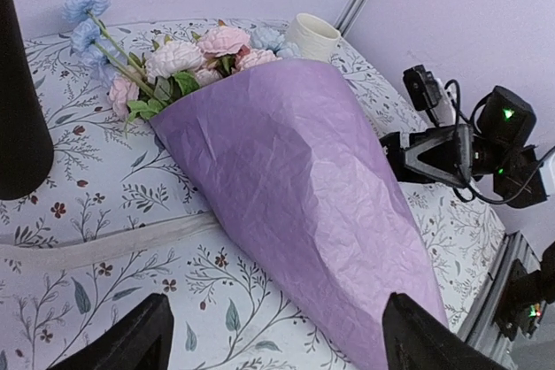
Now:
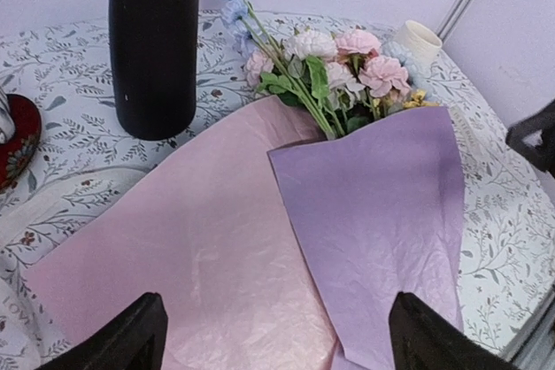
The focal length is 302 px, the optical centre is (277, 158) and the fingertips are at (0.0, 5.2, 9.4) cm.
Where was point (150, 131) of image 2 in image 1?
[7, 190]
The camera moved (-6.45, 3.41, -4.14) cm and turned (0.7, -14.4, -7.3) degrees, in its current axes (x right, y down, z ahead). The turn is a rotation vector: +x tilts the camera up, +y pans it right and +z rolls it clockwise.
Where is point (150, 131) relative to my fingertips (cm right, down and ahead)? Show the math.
In image 1: (7, 190)
Lens distortion: significant, but it mostly cancels in the depth
Without the rotation = (7, 190) rotated by (-0.7, 14.4, 7.3) degrees = (119, 164)
Shift in y = 164 − 131 = 33 px
Pixels from centre = 164 − 158 = 6 px
Depth = (focal length × move down − pixels from centre × move ahead) ÷ shift = (302 × 3.41 − 6 × (-4.14)) ÷ 33 = (1029.82 − (-24.84)) ÷ 33 = 1054.66 ÷ 33 = 32.0 cm
Right of the camera ≈ -14.2 cm
Down from the camera ≈ -3.1 cm
Offset = (right, down, depth) − fingertips = (-14.2, -3.1, 32.0) − (0.0, 5.2, 9.4) = (-14.2, -8.3, 22.6) cm
Is that point where the fingertips would close? no
